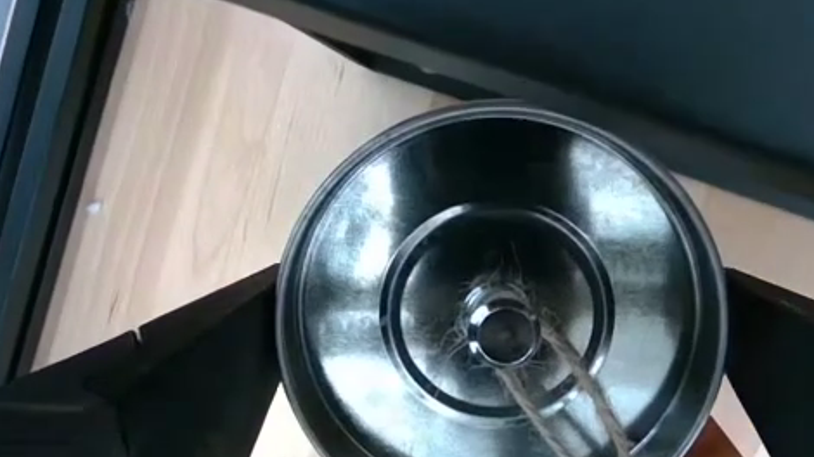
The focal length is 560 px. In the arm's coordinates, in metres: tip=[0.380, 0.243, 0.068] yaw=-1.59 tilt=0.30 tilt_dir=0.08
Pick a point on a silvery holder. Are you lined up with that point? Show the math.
Silvery holder: pixel (499, 305)
Spot straight below the gripper: (500, 290)
Gap right in the picture ≈ -0.001 m
Gap up in the picture ≈ 0.002 m
Picture right, in the arm's axes = (cos(yaw), sin(yaw)) = (cos(-1.59), sin(-1.59)) = (-0.019, -1.000)
Picture up, in the arm's axes = (-sin(yaw), cos(yaw)) = (1.000, -0.019)
Move = gap right × picture right + gap up × picture up = -0.001 × (-0.019, -1.000) + 0.002 × (1.000, -0.019) = (0.002, 0.001) m
Goal = tip + move = (0.380, 0.243) + (0.002, 0.001) = (0.382, 0.244) m
Length of the move = √(0.002² + 0.001²) = 0.002 m
Lined up (within 0.02 m)? 0.002 < 0.02, so yes
